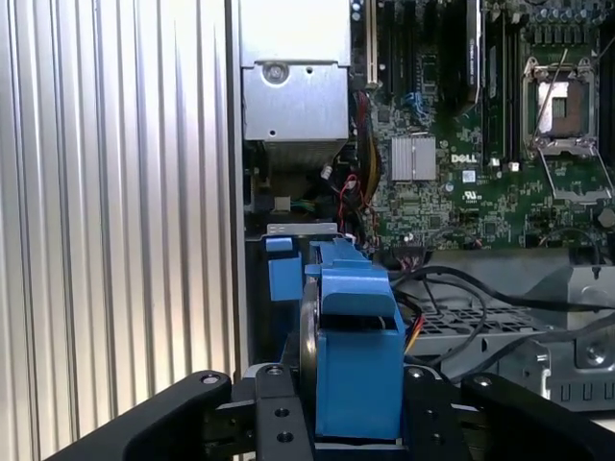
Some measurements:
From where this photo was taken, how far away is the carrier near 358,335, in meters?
I'd say 0.105 meters.
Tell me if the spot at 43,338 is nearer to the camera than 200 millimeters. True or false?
false
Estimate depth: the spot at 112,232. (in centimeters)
Its depth is about 38.4 centimeters.
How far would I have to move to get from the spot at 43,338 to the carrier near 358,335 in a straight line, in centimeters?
Around 41.1 centimeters, point to point.
